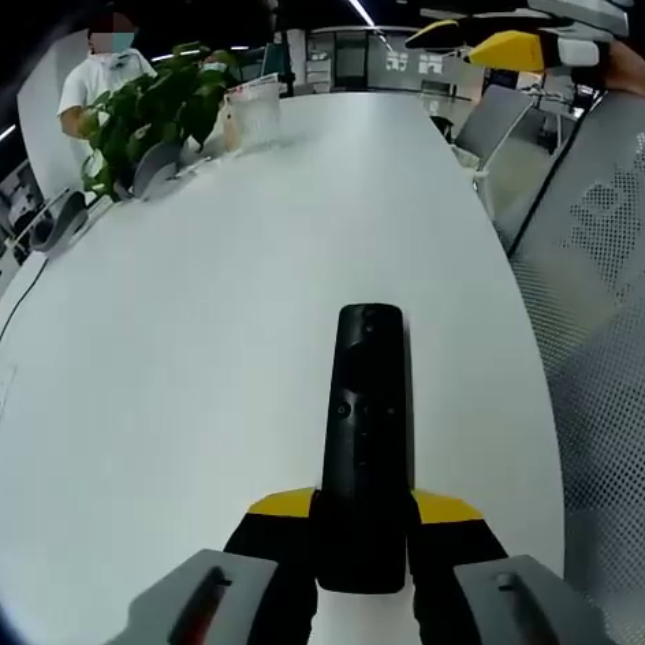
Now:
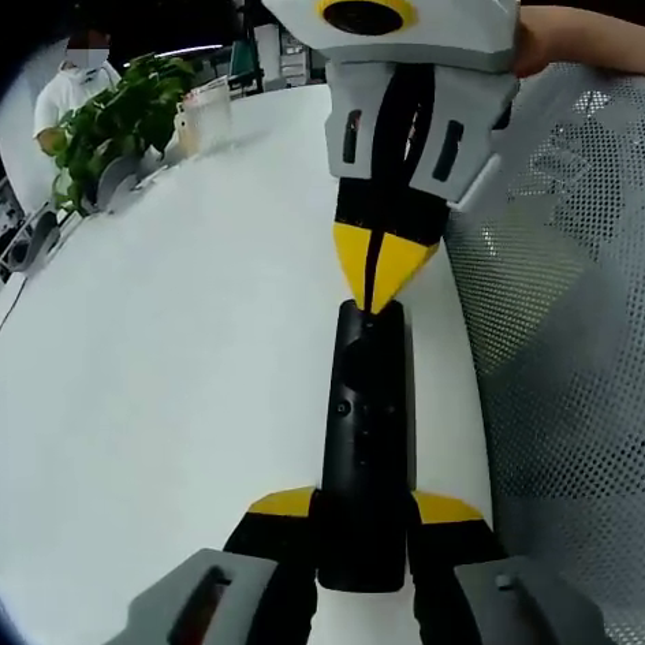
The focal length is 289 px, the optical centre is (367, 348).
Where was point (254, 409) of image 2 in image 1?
hidden
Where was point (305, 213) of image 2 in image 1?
[371, 219]
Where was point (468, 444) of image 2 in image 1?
[542, 449]
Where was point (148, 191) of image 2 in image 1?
[186, 182]
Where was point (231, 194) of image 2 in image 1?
[287, 192]
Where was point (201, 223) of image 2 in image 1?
[257, 217]
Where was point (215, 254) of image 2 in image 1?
[279, 250]
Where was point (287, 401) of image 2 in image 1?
hidden
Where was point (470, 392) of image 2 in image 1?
[542, 402]
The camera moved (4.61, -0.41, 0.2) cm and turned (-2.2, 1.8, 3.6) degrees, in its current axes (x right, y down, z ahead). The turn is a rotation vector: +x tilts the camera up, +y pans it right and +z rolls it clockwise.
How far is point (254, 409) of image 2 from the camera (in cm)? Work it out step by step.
In image 1: hidden, so can't triangulate
Estimated depth: about 14.8 cm
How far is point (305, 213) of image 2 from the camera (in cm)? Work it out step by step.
In image 1: (371, 219)
Lens distortion: too large to triangulate
Estimated depth: about 24.2 cm
